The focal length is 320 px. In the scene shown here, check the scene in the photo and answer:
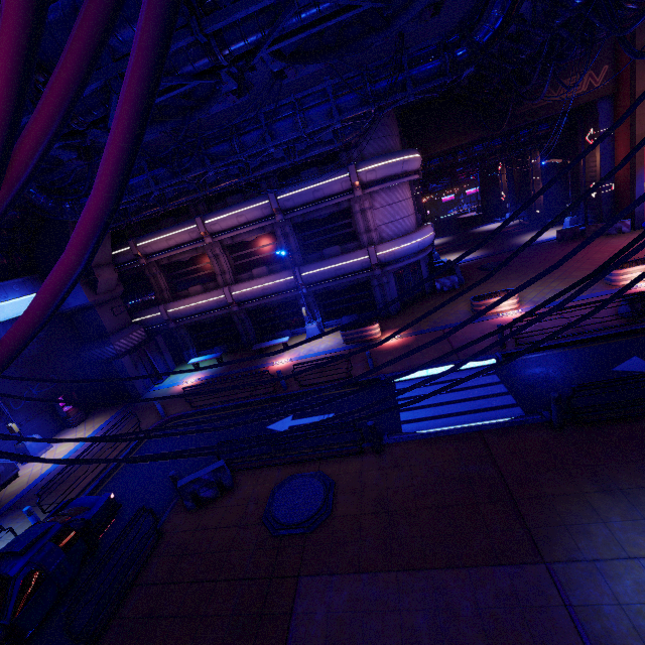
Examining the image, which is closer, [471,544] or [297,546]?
[471,544]

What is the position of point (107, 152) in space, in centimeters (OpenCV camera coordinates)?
(-88, -69, 131)

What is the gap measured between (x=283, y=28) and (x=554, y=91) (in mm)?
27684

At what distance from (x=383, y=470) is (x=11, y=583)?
941 centimetres

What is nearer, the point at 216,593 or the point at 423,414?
the point at 216,593

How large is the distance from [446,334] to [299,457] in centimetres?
994

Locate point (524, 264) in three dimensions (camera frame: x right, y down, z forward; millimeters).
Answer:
(14401, -4130, 22984)

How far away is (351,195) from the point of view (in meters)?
18.6

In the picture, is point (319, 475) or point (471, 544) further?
point (319, 475)

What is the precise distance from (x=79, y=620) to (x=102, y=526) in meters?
2.14

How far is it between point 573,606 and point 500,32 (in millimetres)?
14424

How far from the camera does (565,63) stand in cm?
1509

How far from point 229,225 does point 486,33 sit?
1507cm

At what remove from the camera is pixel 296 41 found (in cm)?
870

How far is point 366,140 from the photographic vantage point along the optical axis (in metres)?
18.3

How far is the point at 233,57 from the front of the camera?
4387 millimetres

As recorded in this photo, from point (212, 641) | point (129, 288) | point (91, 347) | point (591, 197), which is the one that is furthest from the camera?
point (591, 197)

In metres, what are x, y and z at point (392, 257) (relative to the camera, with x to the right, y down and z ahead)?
(4.21, -3.91, 19.41)

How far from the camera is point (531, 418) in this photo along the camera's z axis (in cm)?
951

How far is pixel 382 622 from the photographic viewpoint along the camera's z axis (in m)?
5.98

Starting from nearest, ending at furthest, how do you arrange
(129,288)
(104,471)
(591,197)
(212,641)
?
(212,641), (104,471), (129,288), (591,197)

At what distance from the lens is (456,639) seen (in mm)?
5469

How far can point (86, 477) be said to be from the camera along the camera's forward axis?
12.9m
